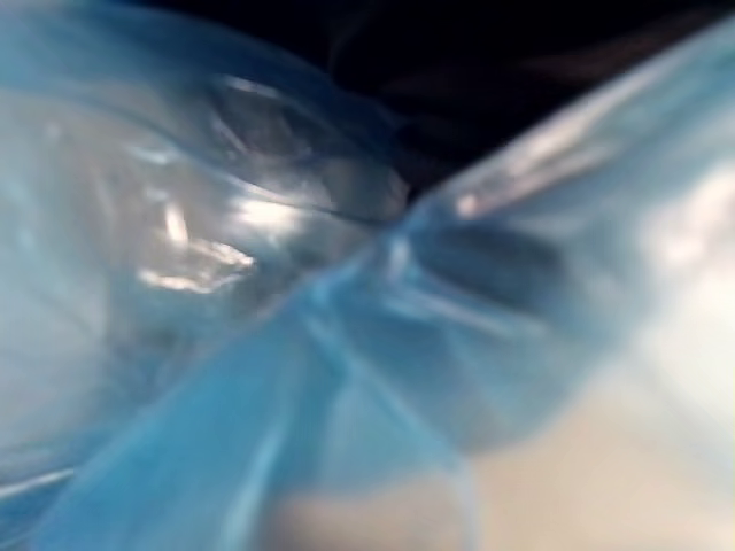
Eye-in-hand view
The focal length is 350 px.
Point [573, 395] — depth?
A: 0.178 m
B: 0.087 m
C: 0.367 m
A

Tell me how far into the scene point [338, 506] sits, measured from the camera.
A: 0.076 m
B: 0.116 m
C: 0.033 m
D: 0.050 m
A

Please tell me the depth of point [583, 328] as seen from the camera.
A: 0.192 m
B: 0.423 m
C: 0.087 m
A

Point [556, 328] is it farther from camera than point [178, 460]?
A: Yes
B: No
A

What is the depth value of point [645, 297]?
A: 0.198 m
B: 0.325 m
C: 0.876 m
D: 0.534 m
A

